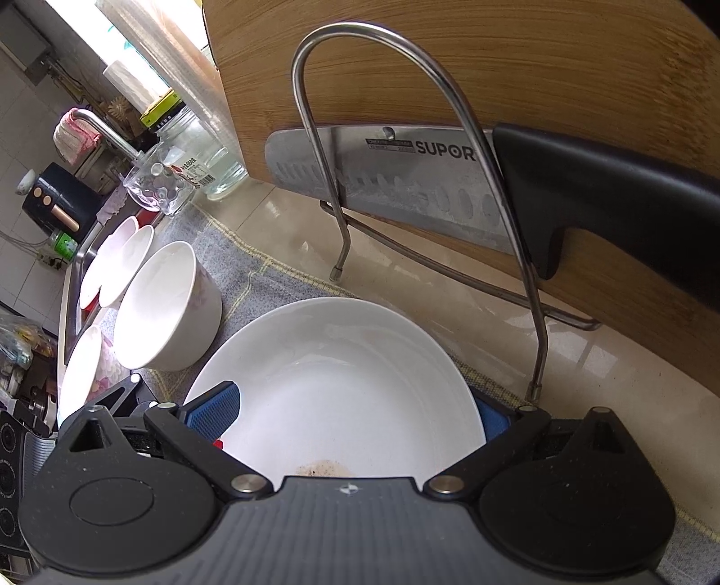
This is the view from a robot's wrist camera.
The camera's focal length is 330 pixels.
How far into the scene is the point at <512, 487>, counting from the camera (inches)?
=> The depth is 2.0 inches.
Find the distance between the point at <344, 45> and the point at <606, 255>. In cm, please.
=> approx 11.6 centimetres
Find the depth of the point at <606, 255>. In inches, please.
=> Close to 2.9 inches.
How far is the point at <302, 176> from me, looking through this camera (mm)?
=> Its depth is about 178 millimetres.
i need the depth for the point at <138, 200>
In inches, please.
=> It's 17.3 inches away.
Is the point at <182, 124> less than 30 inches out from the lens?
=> Yes
